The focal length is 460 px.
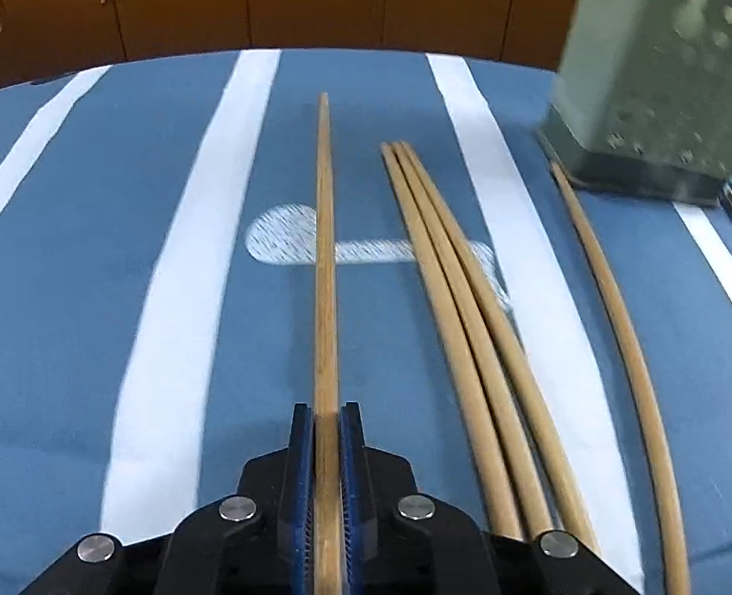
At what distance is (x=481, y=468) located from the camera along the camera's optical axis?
12.1 cm

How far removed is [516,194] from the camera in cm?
20.4

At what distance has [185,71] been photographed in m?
0.262

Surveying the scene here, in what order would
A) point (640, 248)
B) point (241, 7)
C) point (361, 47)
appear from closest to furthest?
point (640, 248) → point (241, 7) → point (361, 47)

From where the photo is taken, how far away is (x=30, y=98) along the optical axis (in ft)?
0.807

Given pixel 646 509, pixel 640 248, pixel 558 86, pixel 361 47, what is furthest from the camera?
pixel 361 47

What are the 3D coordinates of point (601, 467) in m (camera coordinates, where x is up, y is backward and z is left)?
(-0.053, -0.125, -0.075)

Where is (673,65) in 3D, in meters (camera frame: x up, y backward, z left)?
(0.103, -0.154, -0.141)

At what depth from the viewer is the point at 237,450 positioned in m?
0.120

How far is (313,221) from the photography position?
0.592ft

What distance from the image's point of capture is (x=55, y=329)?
0.137m

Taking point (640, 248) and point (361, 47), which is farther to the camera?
point (361, 47)

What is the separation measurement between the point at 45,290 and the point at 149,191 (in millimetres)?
65

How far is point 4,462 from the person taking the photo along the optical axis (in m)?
0.105

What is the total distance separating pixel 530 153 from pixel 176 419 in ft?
0.694

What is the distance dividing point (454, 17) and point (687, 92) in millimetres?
1203

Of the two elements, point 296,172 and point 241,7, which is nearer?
point 296,172

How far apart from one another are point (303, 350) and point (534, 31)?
143.1 centimetres

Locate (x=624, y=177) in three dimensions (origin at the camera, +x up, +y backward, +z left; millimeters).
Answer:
(63, -209, -136)

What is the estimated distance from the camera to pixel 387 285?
162 mm

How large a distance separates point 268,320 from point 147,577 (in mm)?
98

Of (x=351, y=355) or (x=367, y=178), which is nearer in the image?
(x=351, y=355)

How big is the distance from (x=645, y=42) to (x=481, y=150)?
0.104m
